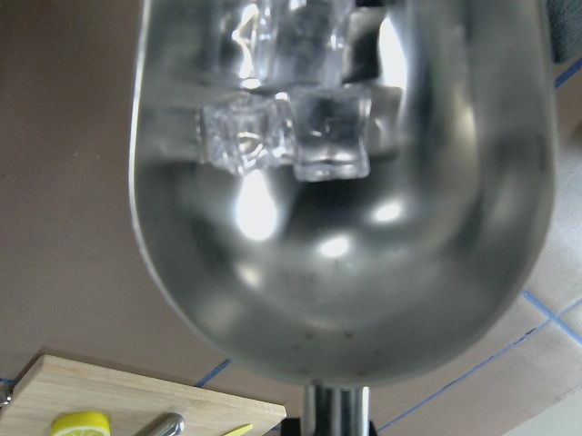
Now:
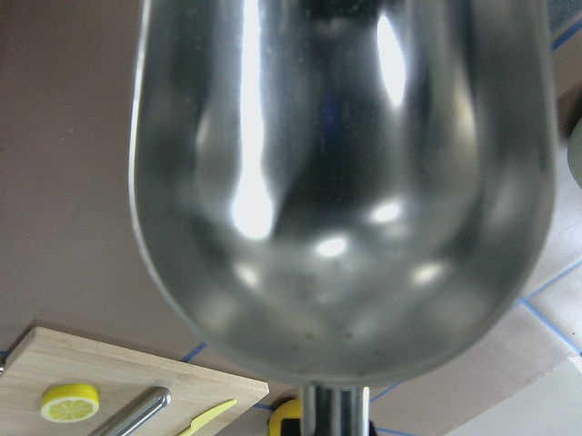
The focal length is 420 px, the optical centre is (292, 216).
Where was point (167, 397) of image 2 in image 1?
[181, 424]
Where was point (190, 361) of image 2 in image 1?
[204, 386]
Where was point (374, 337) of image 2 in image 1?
moved
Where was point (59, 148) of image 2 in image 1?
[63, 173]
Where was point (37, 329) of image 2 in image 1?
[45, 357]
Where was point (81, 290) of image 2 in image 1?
[90, 317]
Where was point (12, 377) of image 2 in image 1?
[20, 407]
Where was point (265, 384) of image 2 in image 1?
[283, 408]
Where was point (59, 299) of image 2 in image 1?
[67, 327]
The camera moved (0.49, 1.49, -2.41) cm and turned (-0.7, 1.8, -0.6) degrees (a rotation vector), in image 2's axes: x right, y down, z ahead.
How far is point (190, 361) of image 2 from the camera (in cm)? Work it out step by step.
Match in image 1: (204, 386)
Lens distortion: small
Without the rotation = (204, 386) rotated by (0.7, -1.8, 0.6) degrees = (189, 380)
Parallax in y = 380 − 361 = 19 px
Pixels from centre = 380 − 216 = 164 px
Depth = (focal length × move down − pixels from centre × move ahead) ÷ parallax = (420 × 1.49 − 164 × (-2.41)) ÷ 19 = (625.8 − (-395.24)) ÷ 19 = 1021.04 ÷ 19 = 53.7 cm
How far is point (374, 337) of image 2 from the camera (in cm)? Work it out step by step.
Match in image 1: it moved, so can't triangulate
Depth ≈ 8.2 cm
